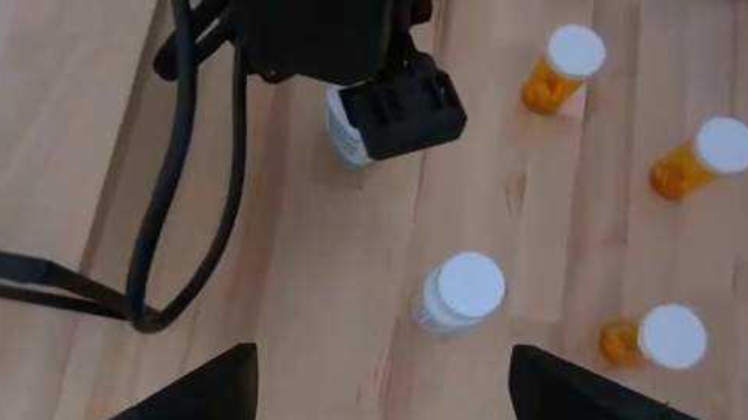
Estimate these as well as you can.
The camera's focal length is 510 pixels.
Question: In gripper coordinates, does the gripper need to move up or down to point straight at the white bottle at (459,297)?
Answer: Down.

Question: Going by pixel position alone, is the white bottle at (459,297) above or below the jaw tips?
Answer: Above.

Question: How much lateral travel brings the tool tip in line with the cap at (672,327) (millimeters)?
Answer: Right by 218 mm.

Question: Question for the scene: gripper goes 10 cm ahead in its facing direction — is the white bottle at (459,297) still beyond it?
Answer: Yes.

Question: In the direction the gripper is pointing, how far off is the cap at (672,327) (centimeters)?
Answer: 22.6 cm.

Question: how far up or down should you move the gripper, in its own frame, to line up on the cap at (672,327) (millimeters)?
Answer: Down by 93 mm.

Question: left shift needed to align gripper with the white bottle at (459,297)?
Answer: No.

